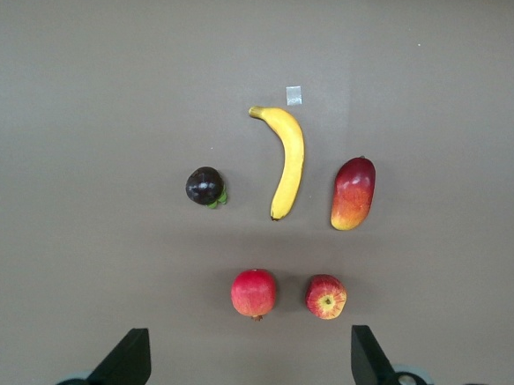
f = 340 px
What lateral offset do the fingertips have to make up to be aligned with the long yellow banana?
right: 1.6 centimetres
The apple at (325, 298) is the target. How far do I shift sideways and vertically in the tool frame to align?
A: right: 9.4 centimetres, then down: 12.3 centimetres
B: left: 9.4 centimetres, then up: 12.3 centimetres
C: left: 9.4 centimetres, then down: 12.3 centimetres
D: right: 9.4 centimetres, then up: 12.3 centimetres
A: right: 9.4 centimetres, then down: 12.3 centimetres
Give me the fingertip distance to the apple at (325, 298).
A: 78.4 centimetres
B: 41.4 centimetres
B: 41.4 centimetres
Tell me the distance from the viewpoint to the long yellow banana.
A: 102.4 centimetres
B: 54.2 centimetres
B: 54.2 centimetres
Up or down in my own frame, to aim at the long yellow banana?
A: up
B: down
A: up
